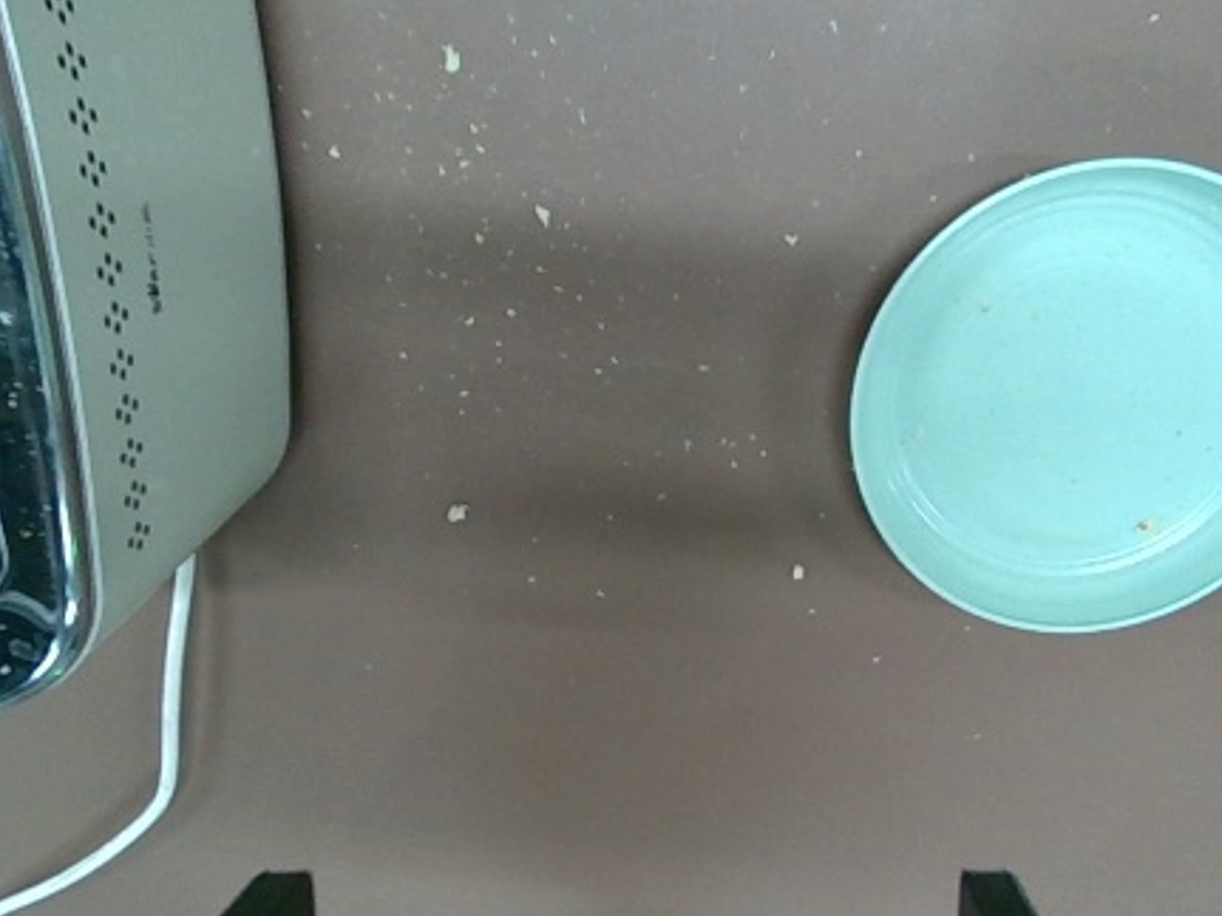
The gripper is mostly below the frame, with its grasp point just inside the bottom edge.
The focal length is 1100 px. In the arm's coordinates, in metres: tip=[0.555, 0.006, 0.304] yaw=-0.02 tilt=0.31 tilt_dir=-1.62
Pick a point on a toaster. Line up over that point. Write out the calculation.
Toaster: at (41, 338)
Spot straight below the gripper: (690, 338)
Error right in the picture ≈ -0.155 m
Error up in the picture ≈ 0.052 m
Picture right, in the arm's axes = (cos(yaw), sin(yaw)) = (cos(-0.02), sin(-0.02)) = (1.000, -0.020)
Picture up, in the arm's axes = (-sin(yaw), cos(yaw)) = (0.020, 1.000)
Move = error right × picture right + error up × picture up = -0.155 × (1.000, -0.020) + 0.052 × (0.020, 1.000) = (-0.154, 0.055) m
Target = tip + move = (0.555, 0.006) + (-0.154, 0.055) = (0.401, 0.061) m
Length of the move = √((-0.154)² + 0.055²) = 0.164 m
Already lined up (within 0.02 m)? 0.164 ≥ 0.02, so no
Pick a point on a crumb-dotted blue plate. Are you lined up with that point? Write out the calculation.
Crumb-dotted blue plate: at (1101, 389)
Spot straight below the gripper: (690, 338)
Error right in the picture ≈ 0.172 m
Error up in the picture ≈ -0.024 m
Picture right, in the arm's axes = (cos(yaw), sin(yaw)) = (cos(-0.02), sin(-0.02)) = (1.000, -0.020)
Picture up, in the arm's axes = (-sin(yaw), cos(yaw)) = (0.020, 1.000)
Move = error right × picture right + error up × picture up = 0.172 × (1.000, -0.020) + (-0.024) × (0.020, 1.000) = (0.172, -0.027) m
Target = tip + move = (0.555, 0.006) + (0.172, -0.027) = (0.727, -0.021) m
Length of the move = √(0.172² + (-0.027)²) = 0.174 m
Lined up (within 0.02 m)? 0.174 ≥ 0.02, so no
